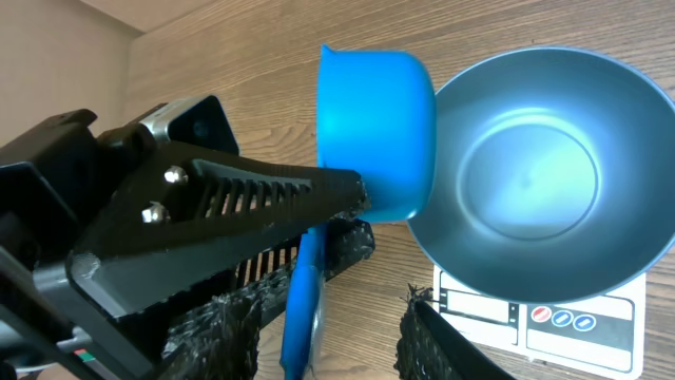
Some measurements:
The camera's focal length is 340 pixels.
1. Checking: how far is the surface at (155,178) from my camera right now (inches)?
Roughly 4.3 in from the viewpoint.
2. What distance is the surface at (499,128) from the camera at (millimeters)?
288 mm.
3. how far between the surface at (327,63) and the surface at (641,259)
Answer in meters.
About 0.204 m, straight-line.
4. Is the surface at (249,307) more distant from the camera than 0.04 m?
yes
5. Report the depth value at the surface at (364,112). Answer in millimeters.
Estimated at 131 mm.
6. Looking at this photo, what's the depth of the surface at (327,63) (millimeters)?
I'd say 141 mm.
